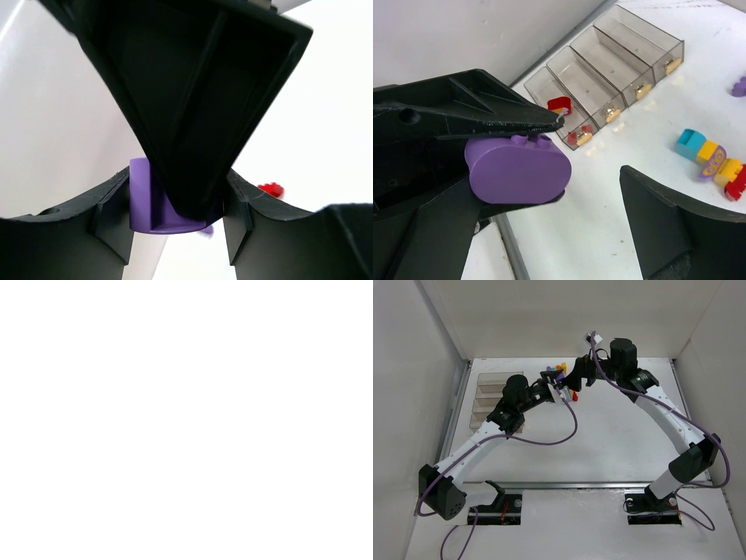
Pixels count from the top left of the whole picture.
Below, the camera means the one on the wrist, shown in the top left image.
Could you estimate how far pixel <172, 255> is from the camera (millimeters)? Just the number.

609

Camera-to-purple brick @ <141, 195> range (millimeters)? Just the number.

96

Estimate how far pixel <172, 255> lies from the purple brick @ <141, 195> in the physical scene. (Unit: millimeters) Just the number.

585

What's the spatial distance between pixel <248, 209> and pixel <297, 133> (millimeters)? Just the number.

459

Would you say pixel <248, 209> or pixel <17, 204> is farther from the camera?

pixel <17, 204>

